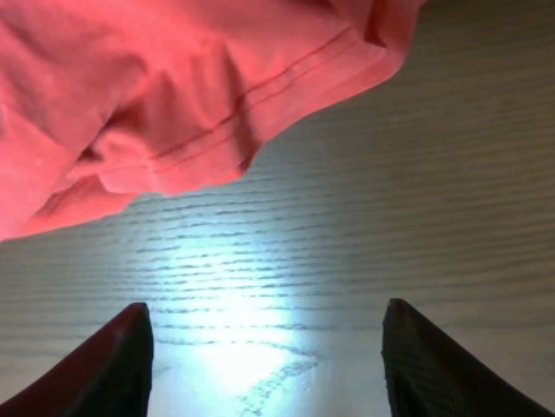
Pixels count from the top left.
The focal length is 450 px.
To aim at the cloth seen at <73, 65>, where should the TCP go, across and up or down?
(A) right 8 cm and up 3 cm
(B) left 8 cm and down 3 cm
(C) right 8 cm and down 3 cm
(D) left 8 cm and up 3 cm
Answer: (D) left 8 cm and up 3 cm
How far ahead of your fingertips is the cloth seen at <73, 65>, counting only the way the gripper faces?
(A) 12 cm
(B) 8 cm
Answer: (A) 12 cm
